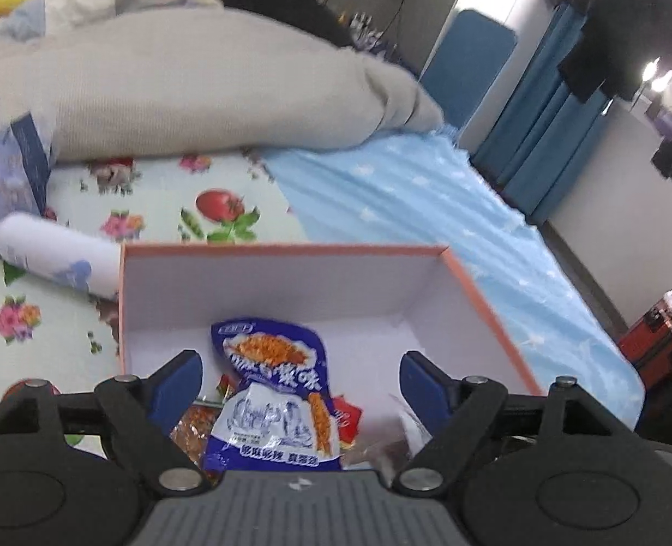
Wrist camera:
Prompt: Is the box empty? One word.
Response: No

Prompt: How far is the point at (643, 341) from where the picture was taken, in millimeters? Answer in a sentence.
Response: I'd estimate 1279 mm.

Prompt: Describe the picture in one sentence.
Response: A gripper with two dark fingers is in front of an open white box with orange edges holding snack packets, on a bed-like surface with patterned covers.

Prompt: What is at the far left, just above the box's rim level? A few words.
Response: A white roll with blue markings

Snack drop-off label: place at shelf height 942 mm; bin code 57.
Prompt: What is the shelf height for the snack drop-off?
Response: The shelf height is 942 mm.

